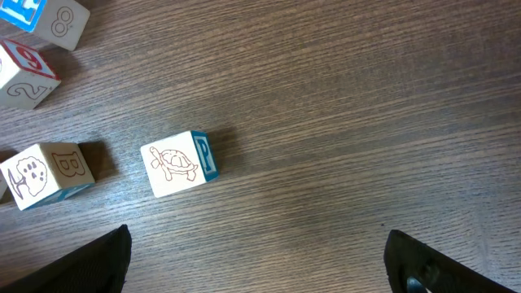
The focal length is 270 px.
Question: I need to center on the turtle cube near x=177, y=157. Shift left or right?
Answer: Left

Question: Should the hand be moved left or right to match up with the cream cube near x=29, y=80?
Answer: Left

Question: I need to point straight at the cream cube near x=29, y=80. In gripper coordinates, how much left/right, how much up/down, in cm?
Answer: 14.2 centimeters to the left, 4.1 centimeters up

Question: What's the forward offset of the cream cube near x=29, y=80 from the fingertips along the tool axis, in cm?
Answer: 9.2 centimeters

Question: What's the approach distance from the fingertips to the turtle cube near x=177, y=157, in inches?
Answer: 2.1 inches

